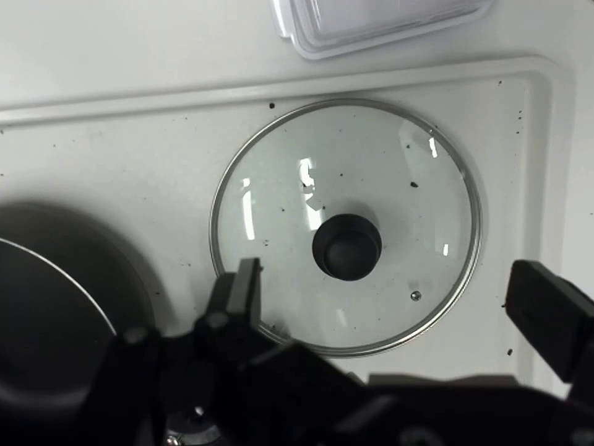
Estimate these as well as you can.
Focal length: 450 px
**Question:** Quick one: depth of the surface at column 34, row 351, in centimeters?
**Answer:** 46.0cm.

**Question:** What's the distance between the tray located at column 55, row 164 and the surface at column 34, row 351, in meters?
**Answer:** 0.196m.

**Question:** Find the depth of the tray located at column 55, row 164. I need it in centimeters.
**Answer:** 40.7cm.

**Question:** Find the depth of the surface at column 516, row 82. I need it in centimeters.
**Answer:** 38.2cm.

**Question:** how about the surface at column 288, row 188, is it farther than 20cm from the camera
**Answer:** Yes.

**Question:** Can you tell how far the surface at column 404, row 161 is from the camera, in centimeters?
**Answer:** 40.3cm.

